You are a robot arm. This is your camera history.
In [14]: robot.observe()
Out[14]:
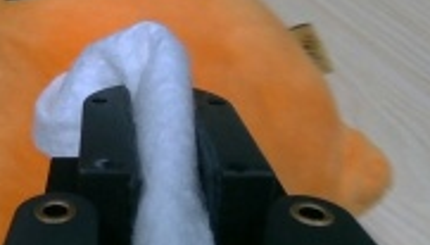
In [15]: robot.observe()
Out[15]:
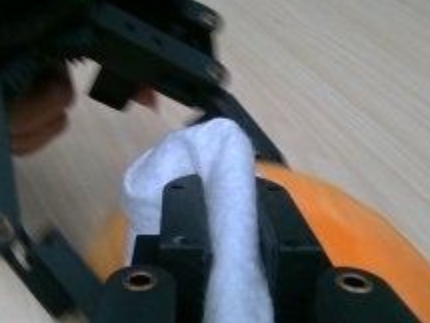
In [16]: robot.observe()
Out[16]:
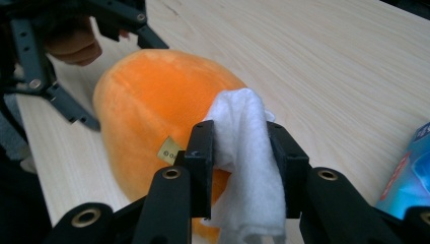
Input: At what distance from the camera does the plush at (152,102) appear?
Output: approximately 13.2 centimeters
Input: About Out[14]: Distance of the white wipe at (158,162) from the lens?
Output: approximately 8.4 centimeters
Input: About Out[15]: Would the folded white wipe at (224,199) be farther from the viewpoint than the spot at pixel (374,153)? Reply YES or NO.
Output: NO
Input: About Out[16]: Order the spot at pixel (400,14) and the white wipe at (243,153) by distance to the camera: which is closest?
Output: the white wipe at (243,153)
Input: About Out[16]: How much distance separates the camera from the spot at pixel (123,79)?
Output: approximately 13.5 centimeters
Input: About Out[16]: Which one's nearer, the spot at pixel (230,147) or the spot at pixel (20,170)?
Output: the spot at pixel (230,147)
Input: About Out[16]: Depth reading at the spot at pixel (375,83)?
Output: approximately 28.8 centimeters
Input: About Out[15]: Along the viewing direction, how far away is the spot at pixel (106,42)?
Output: approximately 14.4 centimeters
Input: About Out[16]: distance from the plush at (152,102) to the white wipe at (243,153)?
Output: approximately 7.2 centimeters
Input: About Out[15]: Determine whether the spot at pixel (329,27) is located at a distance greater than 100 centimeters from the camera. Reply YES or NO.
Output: NO
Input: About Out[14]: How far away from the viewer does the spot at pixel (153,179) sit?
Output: approximately 8.3 centimeters
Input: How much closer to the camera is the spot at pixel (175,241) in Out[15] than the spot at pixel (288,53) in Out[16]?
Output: 24.9 centimeters
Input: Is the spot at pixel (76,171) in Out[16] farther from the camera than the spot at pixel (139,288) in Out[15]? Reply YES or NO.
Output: YES
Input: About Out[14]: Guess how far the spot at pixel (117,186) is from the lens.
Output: approximately 7.4 centimeters
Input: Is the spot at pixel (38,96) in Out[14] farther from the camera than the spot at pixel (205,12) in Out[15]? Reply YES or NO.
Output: NO
